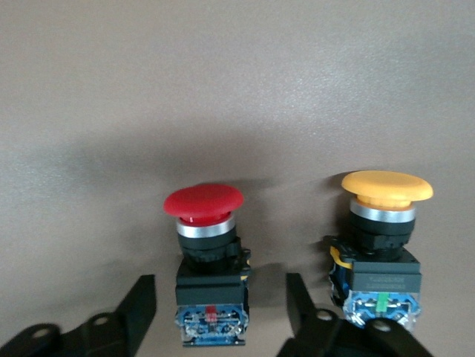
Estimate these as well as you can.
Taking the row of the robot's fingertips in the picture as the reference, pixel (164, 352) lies below it.
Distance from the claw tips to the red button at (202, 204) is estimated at 0.056 m.
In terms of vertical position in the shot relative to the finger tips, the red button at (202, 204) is further up.
